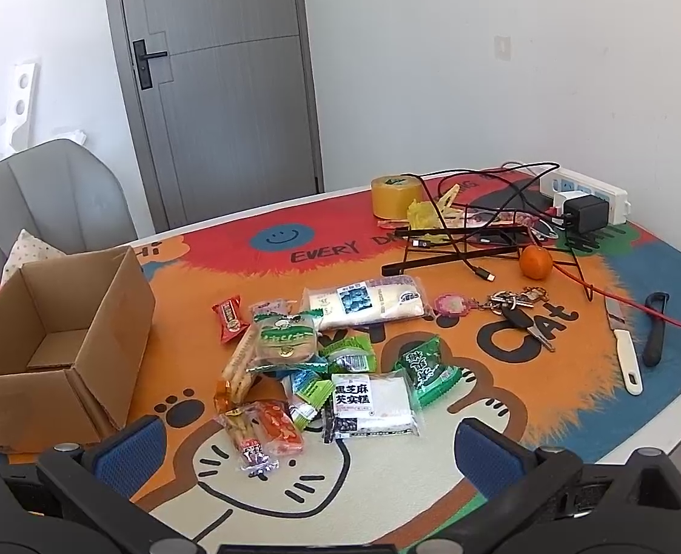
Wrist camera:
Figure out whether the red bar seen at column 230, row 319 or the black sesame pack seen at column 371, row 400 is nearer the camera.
the black sesame pack

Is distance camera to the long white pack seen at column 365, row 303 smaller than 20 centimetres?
no

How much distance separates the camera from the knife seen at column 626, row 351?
38.9 centimetres

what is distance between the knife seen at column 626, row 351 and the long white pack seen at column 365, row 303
27.7 centimetres

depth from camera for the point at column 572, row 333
42.6 centimetres

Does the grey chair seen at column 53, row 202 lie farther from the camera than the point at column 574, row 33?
yes

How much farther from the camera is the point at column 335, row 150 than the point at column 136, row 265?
158.2 centimetres

